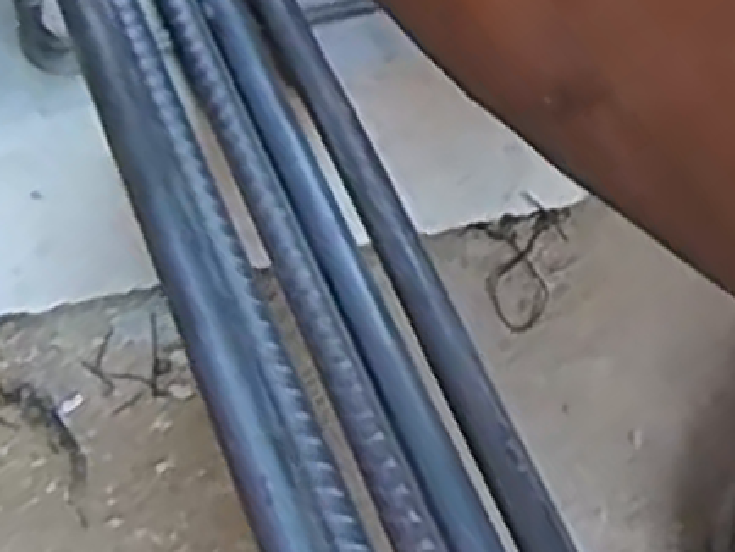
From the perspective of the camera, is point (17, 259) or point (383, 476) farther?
point (17, 259)

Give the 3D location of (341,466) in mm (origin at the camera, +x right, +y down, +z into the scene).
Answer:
(-5, 37, 260)

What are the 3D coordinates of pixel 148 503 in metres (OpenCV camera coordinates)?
(-0.059, 0.061, 0.360)

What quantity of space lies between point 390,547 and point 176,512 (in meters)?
0.123

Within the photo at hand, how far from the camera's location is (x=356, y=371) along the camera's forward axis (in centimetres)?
27.1

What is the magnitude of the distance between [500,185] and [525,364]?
57 millimetres

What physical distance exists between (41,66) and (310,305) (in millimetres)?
110

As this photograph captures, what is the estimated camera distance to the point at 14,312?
0.387m

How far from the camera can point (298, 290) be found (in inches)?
11.14

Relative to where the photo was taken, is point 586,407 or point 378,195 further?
point 586,407

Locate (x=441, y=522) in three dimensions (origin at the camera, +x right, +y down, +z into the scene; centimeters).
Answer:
(1.4, 4.7, 25.0)

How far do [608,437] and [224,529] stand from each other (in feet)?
0.362

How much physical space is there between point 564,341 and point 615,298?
2.4 centimetres

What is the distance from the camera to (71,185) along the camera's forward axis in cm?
34.7

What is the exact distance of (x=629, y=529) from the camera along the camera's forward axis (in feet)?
1.173

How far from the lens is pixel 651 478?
1.196 ft

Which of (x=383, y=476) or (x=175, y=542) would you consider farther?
(x=175, y=542)

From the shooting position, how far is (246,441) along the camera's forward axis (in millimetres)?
208

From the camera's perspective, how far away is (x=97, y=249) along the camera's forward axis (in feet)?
1.211

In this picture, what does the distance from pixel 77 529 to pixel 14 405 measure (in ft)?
0.139

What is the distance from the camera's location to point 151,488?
363mm

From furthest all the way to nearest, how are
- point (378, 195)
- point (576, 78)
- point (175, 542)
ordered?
point (175, 542) → point (378, 195) → point (576, 78)

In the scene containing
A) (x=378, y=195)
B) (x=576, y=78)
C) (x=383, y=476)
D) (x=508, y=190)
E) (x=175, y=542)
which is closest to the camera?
(x=576, y=78)
